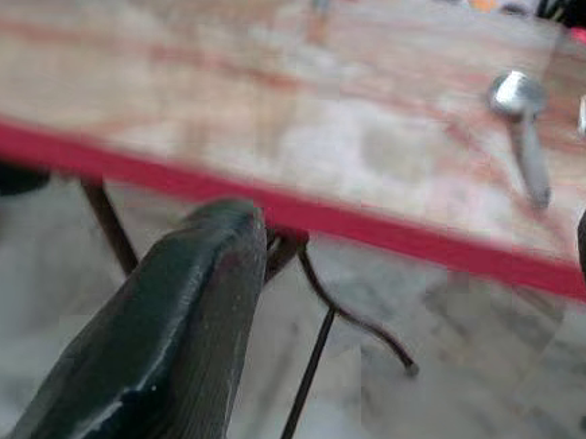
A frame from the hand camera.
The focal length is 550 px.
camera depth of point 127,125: 264 mm.
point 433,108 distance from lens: 358 mm.
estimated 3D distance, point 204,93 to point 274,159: 90 mm.
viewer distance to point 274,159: 253 mm.
